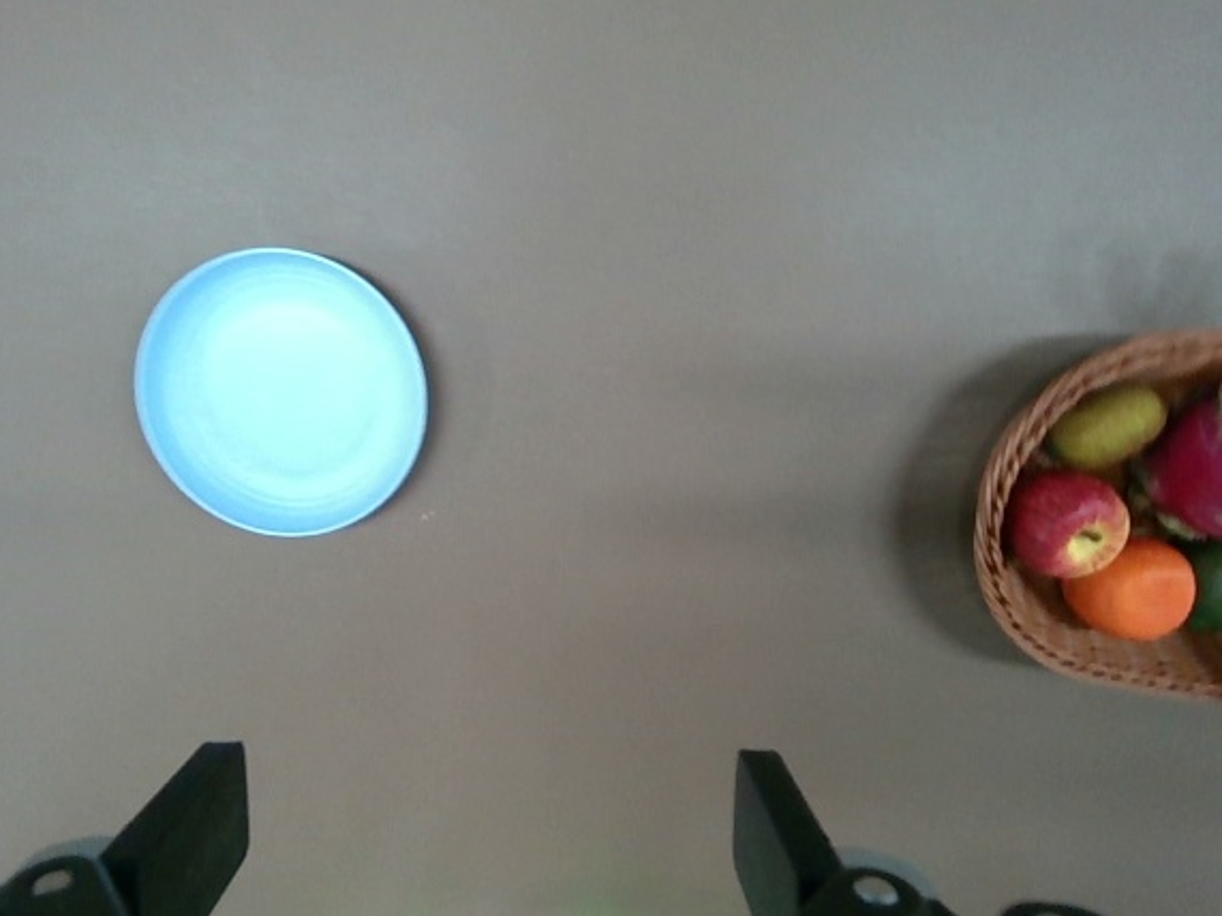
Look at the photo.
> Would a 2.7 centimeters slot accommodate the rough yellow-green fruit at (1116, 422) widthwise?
no
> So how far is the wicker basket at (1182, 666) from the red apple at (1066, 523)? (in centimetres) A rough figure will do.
about 17 centimeters
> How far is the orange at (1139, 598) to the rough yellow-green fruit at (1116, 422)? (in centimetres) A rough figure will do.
about 12 centimeters
